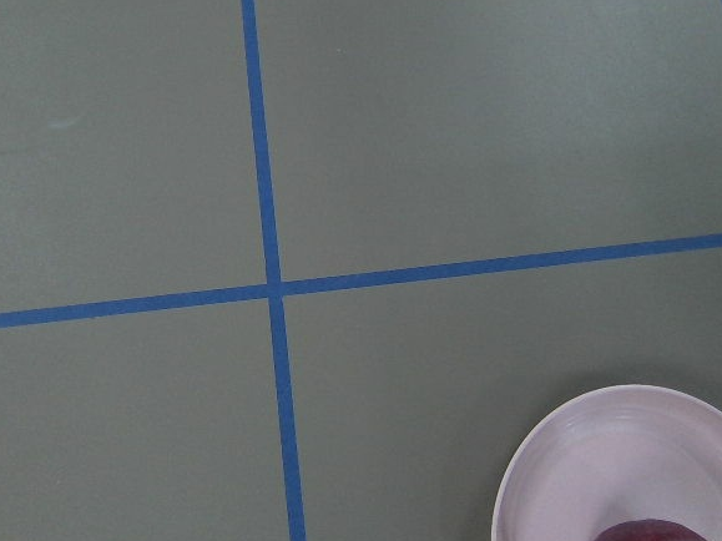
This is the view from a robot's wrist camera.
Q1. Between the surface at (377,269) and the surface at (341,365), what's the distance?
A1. Around 7.3 cm.

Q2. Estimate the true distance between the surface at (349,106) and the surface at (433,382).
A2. Around 21.8 cm.

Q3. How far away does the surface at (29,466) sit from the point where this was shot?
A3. Around 37.3 cm.

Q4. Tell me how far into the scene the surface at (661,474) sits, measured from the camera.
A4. Around 38.4 cm.

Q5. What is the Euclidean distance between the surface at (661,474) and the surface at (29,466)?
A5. Around 41.6 cm.

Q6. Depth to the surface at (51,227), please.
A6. Around 41.3 cm.

